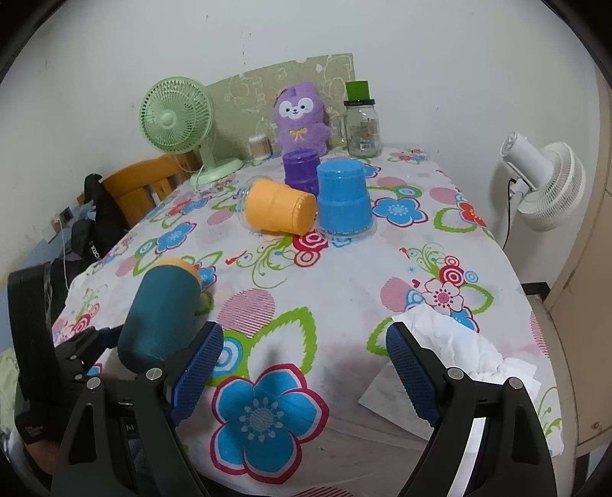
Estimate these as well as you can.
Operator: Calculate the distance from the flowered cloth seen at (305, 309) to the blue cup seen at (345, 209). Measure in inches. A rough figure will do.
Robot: about 5 inches
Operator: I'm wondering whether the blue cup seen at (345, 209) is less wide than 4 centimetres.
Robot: no
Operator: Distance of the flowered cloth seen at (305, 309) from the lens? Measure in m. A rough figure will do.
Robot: about 0.21 metres
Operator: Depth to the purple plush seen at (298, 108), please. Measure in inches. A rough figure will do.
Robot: about 20 inches
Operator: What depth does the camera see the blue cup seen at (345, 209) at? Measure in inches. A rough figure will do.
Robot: about 10 inches
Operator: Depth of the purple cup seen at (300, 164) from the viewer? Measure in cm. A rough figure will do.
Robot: about 31 centimetres
